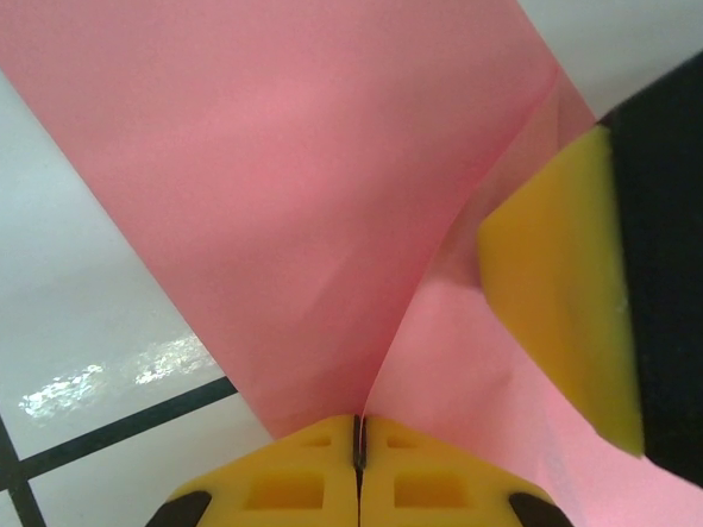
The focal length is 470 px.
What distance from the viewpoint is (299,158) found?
0.097m

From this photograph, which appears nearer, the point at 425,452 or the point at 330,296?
the point at 425,452

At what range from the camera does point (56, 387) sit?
0.297 feet

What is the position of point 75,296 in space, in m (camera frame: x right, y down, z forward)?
(-0.054, 0.007, 0.091)

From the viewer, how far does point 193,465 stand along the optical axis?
0.093 m

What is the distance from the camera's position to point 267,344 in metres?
0.095

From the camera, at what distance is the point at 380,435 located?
81mm

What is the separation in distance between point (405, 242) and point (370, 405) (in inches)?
1.33

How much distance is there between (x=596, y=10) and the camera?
10.4 centimetres

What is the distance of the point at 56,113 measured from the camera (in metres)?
0.092

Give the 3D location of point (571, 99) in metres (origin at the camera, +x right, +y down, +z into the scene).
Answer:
(0.048, -0.036, 0.102)

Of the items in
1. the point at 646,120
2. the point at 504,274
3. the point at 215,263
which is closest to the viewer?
the point at 646,120

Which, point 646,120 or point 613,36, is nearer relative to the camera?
point 646,120

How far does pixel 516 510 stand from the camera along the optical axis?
0.058 meters

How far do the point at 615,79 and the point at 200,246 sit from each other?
97 mm

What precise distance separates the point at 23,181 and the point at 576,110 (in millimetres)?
115

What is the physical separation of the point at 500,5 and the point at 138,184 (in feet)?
0.279

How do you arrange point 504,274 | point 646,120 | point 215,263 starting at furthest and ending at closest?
point 215,263
point 504,274
point 646,120

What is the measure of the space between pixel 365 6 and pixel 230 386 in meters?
0.083

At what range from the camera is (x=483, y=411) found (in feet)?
0.313

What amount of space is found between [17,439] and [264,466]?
0.055 metres

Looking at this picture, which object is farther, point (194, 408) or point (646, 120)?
point (194, 408)

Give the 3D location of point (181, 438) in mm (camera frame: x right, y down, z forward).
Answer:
(-34, 35, 93)
